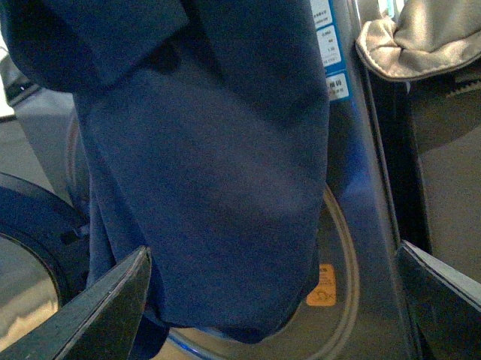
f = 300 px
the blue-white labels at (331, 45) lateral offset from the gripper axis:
Right: 63 mm
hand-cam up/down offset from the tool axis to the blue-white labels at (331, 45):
Up: 47 mm
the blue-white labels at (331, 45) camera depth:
235 mm
